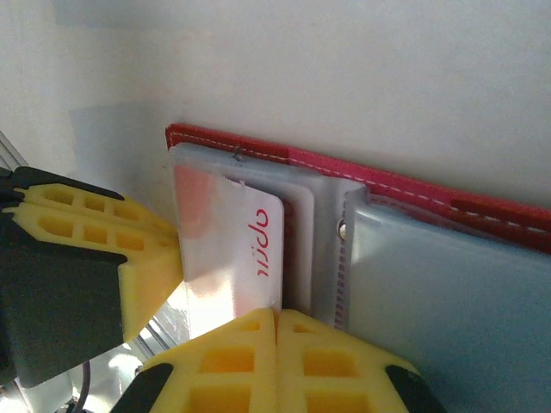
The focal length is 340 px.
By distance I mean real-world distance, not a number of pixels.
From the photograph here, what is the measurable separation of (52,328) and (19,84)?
23.8 centimetres

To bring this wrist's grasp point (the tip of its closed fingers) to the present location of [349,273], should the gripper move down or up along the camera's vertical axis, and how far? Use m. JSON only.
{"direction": "up", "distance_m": 0.019}

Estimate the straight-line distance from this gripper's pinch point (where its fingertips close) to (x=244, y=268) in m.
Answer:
0.02

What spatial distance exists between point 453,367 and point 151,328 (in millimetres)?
201

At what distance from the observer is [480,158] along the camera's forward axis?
6.2 cm

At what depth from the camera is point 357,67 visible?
73 millimetres

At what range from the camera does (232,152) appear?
10.5 cm

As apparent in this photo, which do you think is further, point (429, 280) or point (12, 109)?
point (12, 109)

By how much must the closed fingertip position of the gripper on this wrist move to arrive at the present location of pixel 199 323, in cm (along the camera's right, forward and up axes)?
(-3.1, 4.0, -1.3)

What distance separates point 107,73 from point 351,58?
0.412 ft

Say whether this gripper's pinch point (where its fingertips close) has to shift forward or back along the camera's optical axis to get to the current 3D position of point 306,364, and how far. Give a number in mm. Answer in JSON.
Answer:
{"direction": "back", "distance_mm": 23}

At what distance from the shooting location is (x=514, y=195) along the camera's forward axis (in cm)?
6.1

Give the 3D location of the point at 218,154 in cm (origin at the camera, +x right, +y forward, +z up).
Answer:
(-1.7, 10.5, 1.6)

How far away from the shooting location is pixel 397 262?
66 mm

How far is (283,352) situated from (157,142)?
10.6cm

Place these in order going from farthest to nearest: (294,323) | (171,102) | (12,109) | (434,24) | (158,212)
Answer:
(12,109)
(158,212)
(171,102)
(294,323)
(434,24)

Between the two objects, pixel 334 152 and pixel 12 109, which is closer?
pixel 334 152

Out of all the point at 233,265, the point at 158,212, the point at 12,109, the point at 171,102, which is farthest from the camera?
the point at 12,109

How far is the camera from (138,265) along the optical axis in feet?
0.36

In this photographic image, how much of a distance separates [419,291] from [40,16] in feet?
0.76

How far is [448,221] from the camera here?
0.219ft

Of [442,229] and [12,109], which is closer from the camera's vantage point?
[442,229]

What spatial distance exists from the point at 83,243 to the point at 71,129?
0.446 feet

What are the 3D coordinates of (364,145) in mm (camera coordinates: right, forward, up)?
(21, 78, 14)

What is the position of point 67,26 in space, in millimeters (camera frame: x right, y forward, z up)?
(-102, 165, 89)

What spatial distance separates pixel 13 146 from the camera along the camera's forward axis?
13.77 inches

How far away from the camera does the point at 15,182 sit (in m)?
0.12
